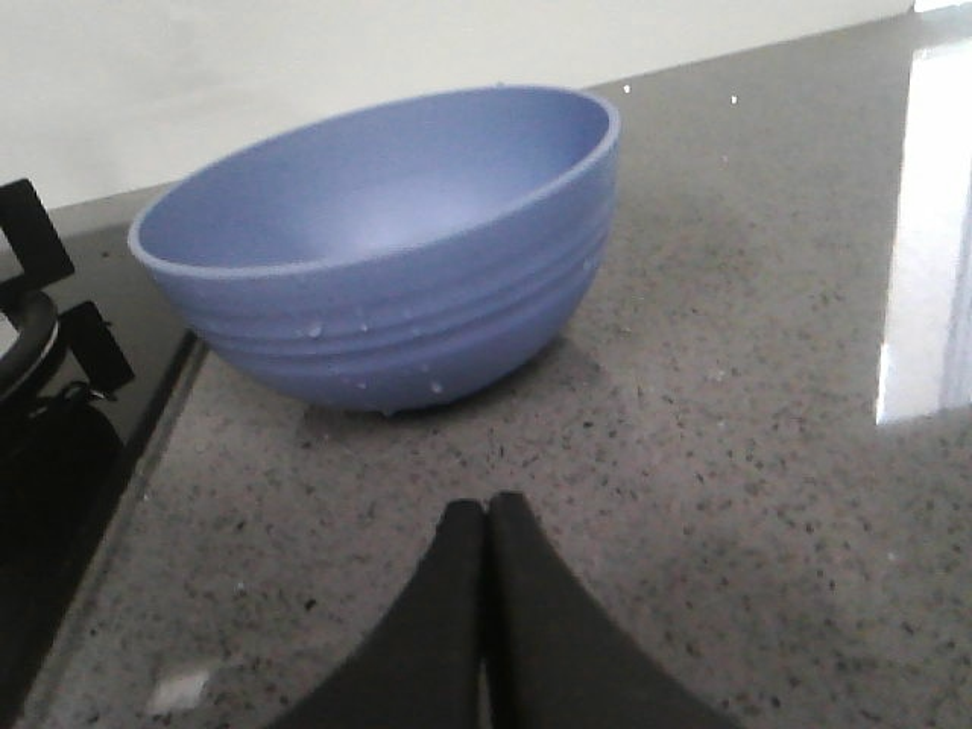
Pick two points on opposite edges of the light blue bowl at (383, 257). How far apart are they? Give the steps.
Real span ≈ 12.1 cm
Edges: (173, 304), (613, 210)
Apparent span = √((613 − 173)² + (304 − 210)²) = 450 px
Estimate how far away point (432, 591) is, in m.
0.085
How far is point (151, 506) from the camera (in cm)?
22.5
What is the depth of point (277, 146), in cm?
28.2
